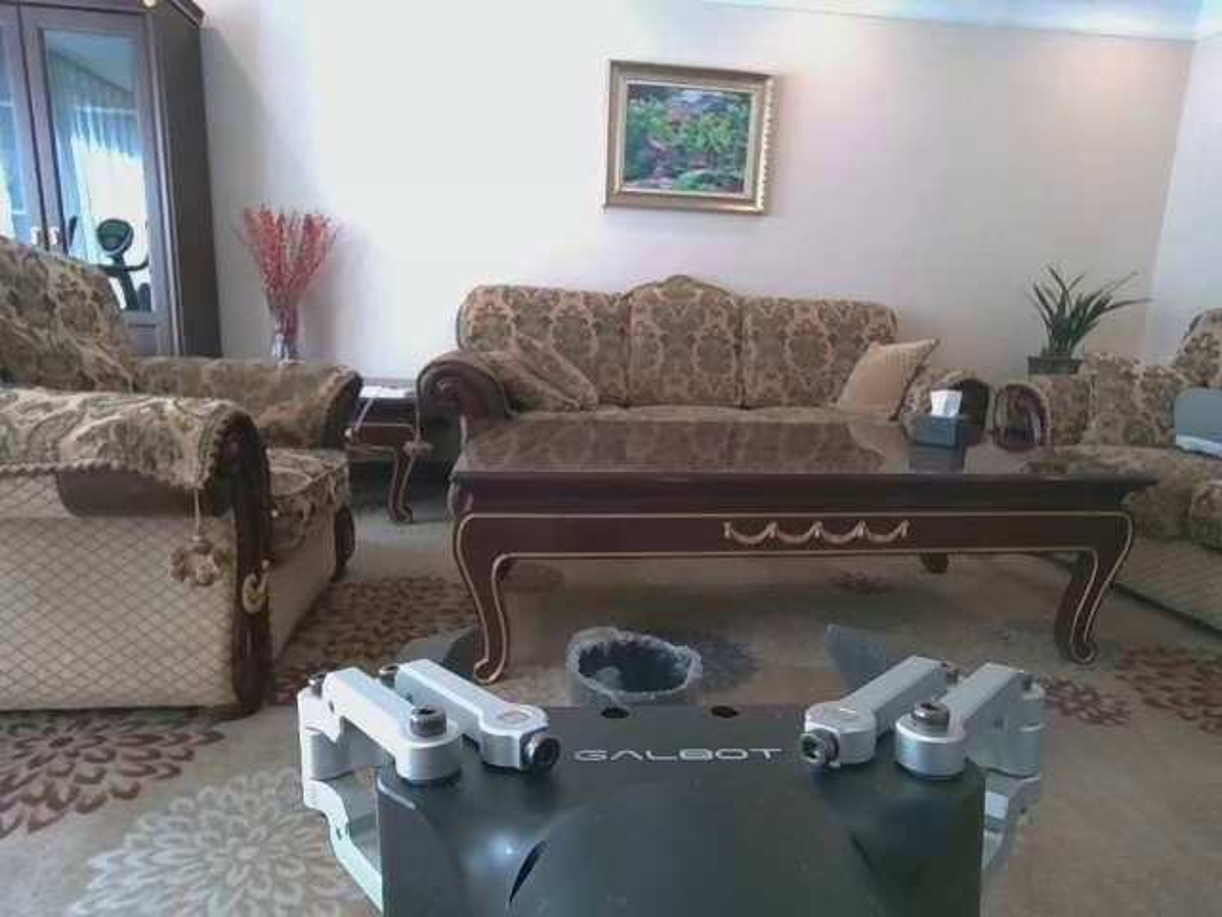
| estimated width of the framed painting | 77 cm |
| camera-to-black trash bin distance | 139 cm |
